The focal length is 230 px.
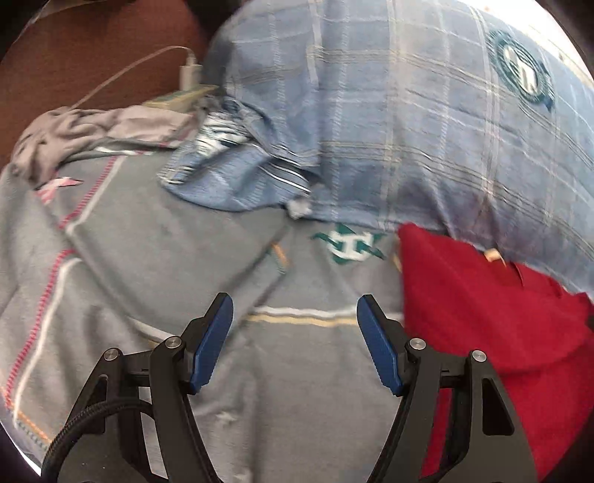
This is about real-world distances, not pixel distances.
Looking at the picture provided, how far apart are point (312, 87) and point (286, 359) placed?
0.311 m

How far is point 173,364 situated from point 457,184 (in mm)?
338

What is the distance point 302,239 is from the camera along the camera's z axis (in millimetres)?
305

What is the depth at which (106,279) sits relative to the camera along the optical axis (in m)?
0.126

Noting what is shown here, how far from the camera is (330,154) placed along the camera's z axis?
0.294 meters

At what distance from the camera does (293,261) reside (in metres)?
0.272

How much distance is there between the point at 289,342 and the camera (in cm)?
18.9

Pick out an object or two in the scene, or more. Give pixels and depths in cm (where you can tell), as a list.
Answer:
- grey patterned blanket (185,253): 19.0 cm
- large blue plaid pillow (408,111): 23.8 cm
- crumpled grey cloth (92,130)

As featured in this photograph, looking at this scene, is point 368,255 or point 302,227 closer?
point 368,255

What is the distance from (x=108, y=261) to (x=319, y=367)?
0.190 m

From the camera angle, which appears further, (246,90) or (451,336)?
(246,90)

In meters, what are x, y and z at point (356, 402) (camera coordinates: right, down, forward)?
(0.048, 0.122, 0.140)

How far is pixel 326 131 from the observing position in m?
0.286

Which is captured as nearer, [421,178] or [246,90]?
[421,178]

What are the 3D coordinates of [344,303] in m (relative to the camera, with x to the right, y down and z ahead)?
(0.049, 0.059, 0.215)

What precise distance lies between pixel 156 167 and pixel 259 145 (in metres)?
0.130

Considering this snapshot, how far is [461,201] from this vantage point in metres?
0.250

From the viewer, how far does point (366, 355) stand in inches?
6.72
